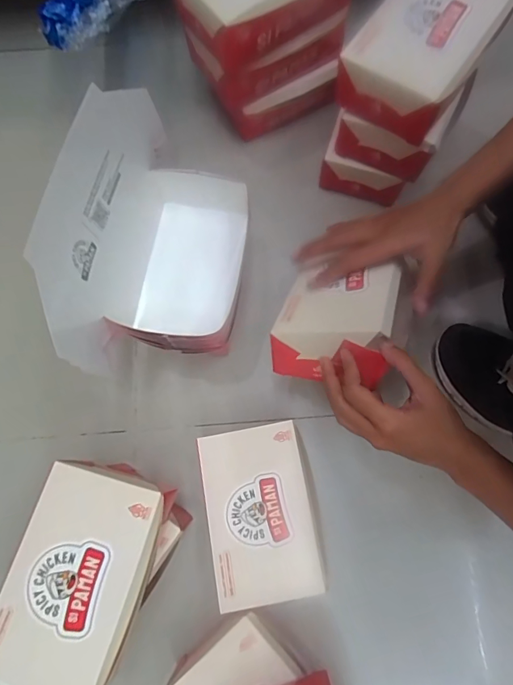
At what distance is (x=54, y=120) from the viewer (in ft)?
2.320

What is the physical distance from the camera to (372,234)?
0.415 m

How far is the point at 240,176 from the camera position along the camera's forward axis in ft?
2.000

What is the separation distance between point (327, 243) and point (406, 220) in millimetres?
82

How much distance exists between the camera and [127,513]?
1.276 feet

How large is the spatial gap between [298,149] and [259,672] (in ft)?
2.134

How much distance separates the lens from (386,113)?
426 mm

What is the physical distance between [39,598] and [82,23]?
57.5 cm

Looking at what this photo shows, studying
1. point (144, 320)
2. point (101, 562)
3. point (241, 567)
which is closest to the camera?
point (101, 562)

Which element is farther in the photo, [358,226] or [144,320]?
[144,320]

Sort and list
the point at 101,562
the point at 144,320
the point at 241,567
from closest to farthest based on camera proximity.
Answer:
1. the point at 101,562
2. the point at 241,567
3. the point at 144,320

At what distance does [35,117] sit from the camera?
71.5 cm

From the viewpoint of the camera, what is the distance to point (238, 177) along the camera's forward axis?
1.999ft

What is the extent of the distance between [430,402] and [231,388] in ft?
0.859

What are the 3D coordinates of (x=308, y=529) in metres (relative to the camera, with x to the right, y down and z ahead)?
(0.056, 0.196, 0.437)

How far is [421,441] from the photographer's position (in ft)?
1.134

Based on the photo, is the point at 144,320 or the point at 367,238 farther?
the point at 144,320

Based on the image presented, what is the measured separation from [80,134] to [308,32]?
0.309 m

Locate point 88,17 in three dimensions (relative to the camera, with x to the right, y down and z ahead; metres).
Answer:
(-0.180, -0.353, 0.471)

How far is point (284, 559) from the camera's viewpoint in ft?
1.406

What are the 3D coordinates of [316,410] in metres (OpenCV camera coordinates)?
(0.078, 0.086, 0.523)

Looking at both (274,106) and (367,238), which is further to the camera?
(274,106)

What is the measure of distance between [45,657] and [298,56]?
2.209 ft
